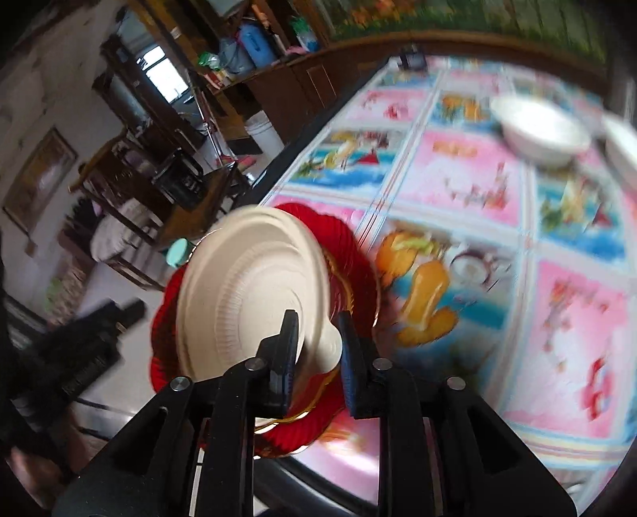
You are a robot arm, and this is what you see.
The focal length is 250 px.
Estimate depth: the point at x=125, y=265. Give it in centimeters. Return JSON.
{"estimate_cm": 125.6}
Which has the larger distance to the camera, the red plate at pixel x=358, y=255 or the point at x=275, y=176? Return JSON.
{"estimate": "point at x=275, y=176"}
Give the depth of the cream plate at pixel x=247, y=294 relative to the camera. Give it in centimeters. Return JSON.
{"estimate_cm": 19.6}
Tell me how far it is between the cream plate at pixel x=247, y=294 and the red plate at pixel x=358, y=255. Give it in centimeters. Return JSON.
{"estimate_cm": 9.8}
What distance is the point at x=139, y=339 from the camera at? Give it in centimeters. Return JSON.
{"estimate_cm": 142.0}
